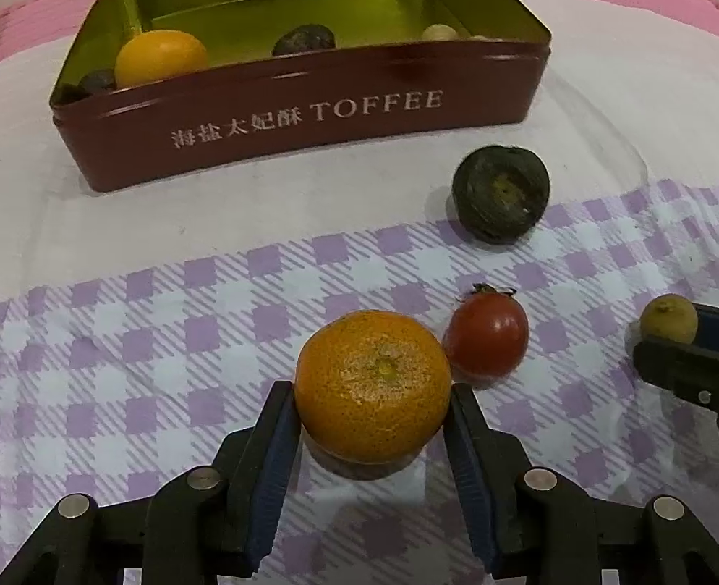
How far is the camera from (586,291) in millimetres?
169

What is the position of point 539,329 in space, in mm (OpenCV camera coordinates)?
(69, 14, 160)

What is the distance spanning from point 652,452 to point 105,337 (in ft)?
0.707

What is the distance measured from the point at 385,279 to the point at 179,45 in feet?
0.415

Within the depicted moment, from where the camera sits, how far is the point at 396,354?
110 mm

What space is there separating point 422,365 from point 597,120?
0.678ft

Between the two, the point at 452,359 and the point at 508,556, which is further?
the point at 452,359

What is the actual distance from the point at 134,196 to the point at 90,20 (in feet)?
0.393

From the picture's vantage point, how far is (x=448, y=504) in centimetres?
13.0

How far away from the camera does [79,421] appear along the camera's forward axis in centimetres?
13.5

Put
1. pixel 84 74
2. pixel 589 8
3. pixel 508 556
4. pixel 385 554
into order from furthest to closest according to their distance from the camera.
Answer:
pixel 589 8
pixel 84 74
pixel 385 554
pixel 508 556

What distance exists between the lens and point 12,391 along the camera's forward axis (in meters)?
0.136

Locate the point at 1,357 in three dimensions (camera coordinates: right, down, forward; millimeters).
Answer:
(-152, 29, 142)

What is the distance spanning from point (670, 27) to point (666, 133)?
23.9 cm

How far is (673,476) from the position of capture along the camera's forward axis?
0.434 feet

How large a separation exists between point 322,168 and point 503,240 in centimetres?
8.5

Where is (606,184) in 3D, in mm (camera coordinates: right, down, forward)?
(127, -54, 199)

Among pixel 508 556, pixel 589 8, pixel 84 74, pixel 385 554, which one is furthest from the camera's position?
pixel 589 8

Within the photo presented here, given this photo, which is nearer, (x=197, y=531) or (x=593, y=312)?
(x=197, y=531)

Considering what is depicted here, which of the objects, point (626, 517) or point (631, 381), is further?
point (631, 381)

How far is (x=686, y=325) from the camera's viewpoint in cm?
13.4

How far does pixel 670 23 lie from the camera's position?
32.9cm

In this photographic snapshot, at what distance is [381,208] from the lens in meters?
0.183
